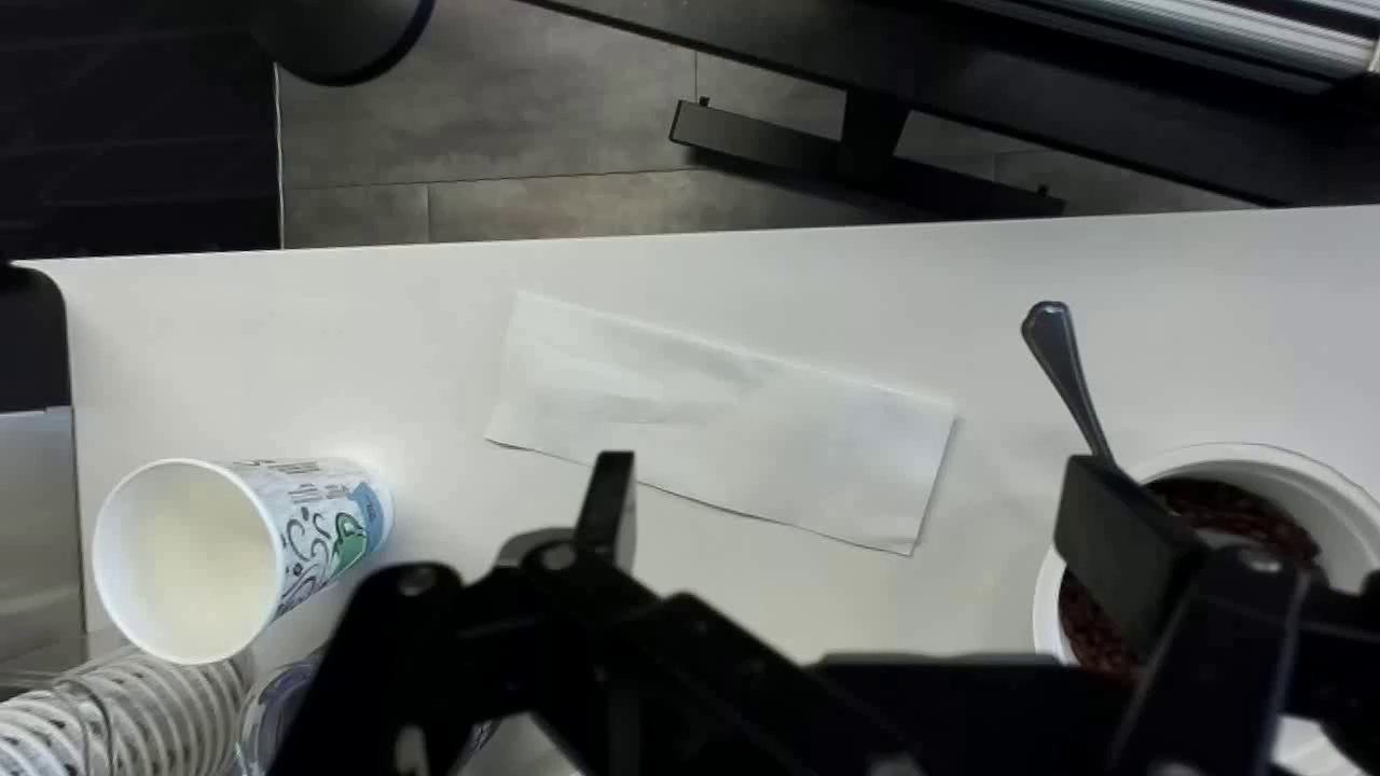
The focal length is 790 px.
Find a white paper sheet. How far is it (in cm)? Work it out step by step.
Pixel: (734, 424)
Edge pixels: (502, 370), (936, 480)
Size in the image = sqrt((936 - 502)^2 + (480 - 370)^2) = 448 px
Physical size: about 23.1 cm
Distance = focal length * physical size / size in the image = 790 * 23.1 / 448 = 40.7 cm
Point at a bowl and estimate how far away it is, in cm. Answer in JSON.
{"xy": [1332, 516], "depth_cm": 32.4}
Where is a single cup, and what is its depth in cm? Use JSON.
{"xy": [242, 554], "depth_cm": 40.3}
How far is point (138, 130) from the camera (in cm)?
137.8
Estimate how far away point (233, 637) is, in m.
0.342
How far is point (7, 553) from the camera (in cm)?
43.8
